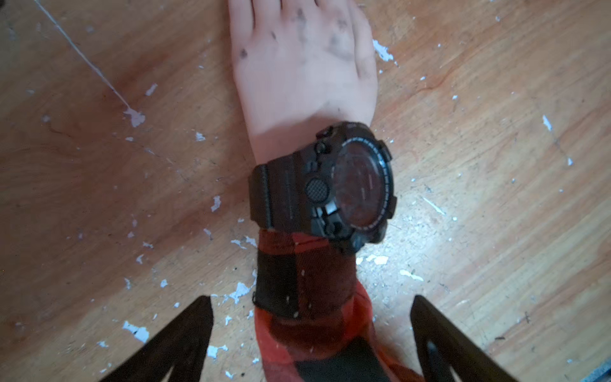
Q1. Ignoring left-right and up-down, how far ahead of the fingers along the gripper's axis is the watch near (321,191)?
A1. Something like 0.9 centimeters.

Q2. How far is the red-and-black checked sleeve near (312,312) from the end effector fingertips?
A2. Around 0.7 centimeters, I'd say.

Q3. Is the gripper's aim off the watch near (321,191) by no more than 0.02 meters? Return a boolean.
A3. False

